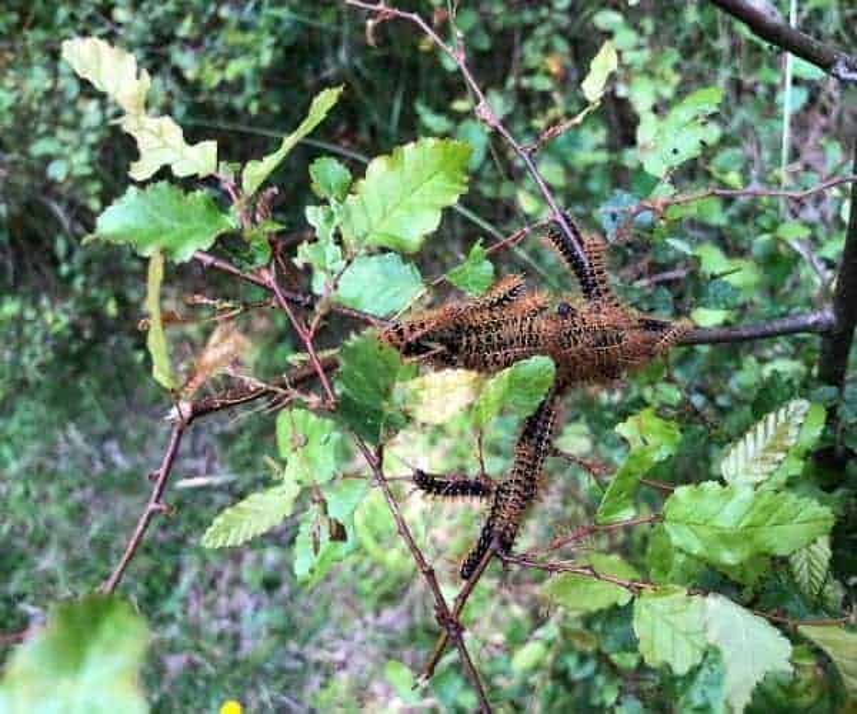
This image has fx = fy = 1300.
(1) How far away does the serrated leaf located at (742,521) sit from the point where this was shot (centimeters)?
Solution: approximately 43.6cm
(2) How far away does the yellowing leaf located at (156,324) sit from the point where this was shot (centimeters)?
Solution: approximately 38.0cm
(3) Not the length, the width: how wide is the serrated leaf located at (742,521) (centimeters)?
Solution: approximately 2.5cm
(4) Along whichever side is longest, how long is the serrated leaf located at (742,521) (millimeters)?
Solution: approximately 56mm
